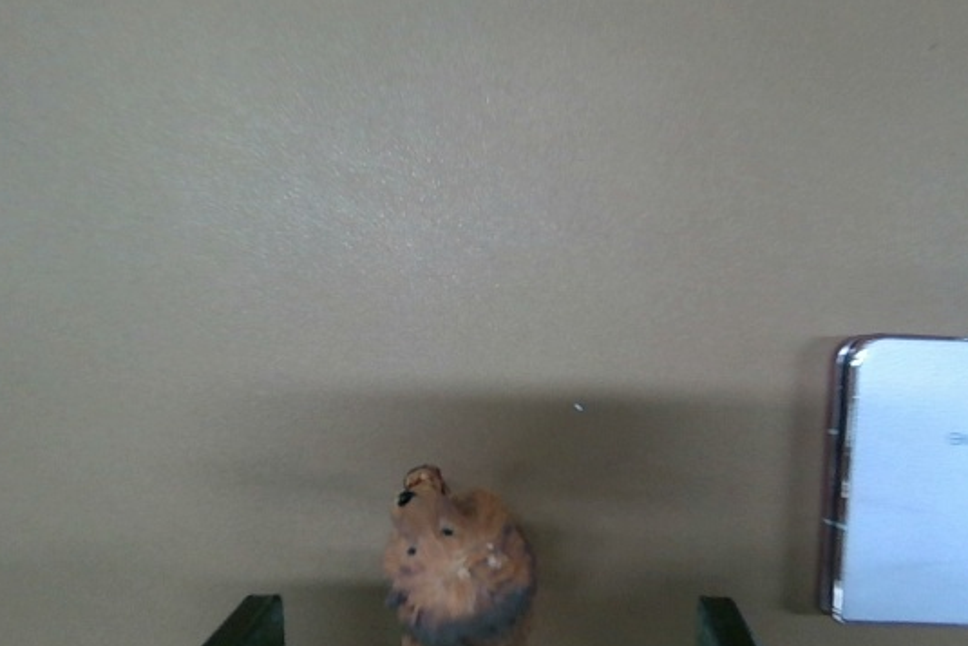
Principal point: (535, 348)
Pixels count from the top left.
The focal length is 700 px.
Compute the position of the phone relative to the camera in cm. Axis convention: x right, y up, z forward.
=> [12.4, -3.9, 20.0]
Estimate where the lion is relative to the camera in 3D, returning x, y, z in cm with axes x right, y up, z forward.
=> [-1.5, -5.3, 14.7]
